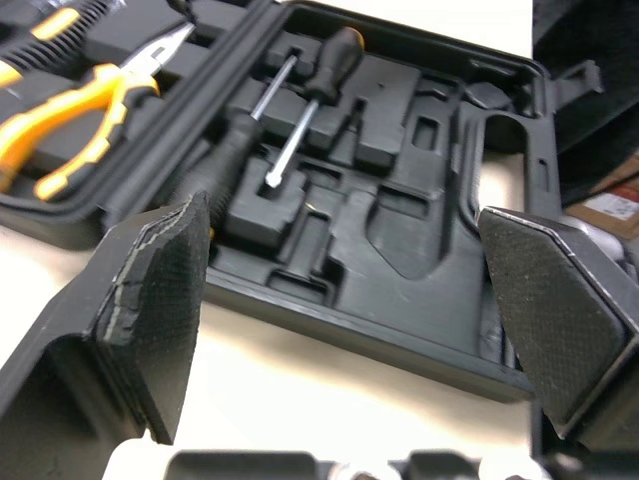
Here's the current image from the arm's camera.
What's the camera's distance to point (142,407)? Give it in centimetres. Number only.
6.3
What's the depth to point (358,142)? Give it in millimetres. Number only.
214
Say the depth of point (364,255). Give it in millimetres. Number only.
175
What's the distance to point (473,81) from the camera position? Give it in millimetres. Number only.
275
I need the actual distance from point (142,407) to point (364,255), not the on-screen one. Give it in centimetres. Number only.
12.4
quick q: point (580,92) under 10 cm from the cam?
No.
